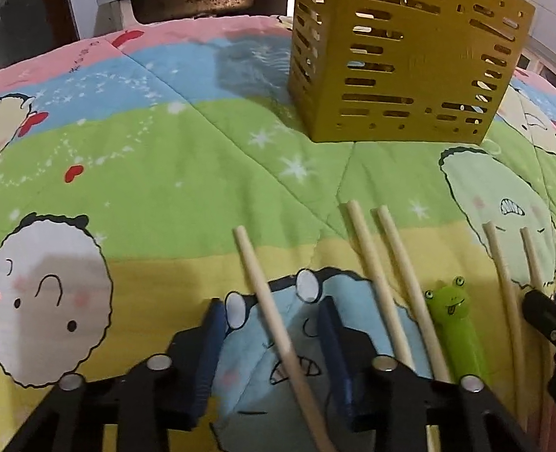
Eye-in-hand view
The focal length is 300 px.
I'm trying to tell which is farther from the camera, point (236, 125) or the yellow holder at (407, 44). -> I'd go with point (236, 125).
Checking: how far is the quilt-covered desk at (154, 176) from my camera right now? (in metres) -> 0.156 m from the camera.
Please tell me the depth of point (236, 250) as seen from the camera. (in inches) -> It's roughly 5.3 in from the lens.
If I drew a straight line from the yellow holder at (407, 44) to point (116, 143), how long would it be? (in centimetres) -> Around 18.5 cm, point to point.
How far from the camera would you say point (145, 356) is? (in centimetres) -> 10.5 cm from the camera.
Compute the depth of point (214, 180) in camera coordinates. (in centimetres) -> 15.6 cm.
